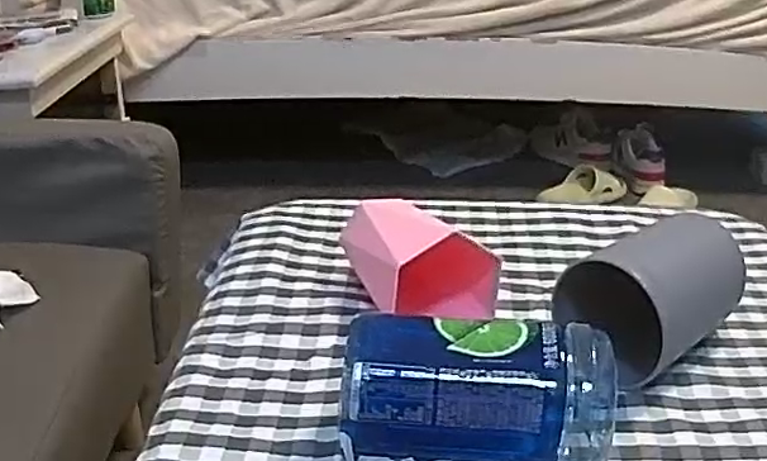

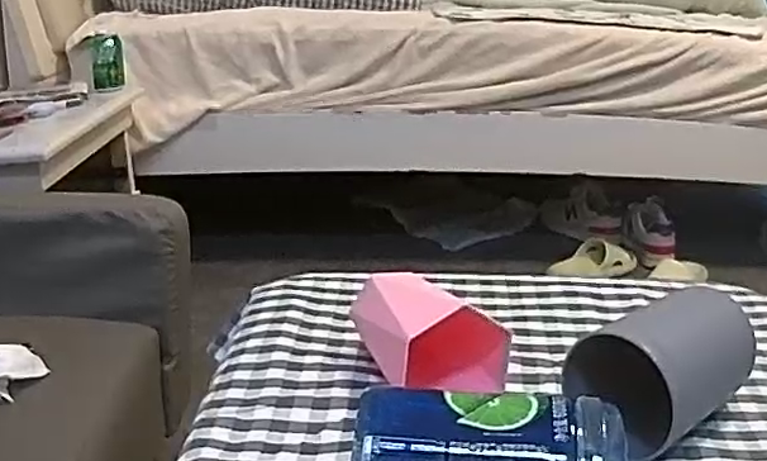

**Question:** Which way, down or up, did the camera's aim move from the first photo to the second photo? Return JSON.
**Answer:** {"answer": "up"}

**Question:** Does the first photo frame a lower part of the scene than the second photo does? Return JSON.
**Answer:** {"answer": "yes"}

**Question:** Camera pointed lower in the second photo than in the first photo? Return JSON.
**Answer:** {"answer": "no"}

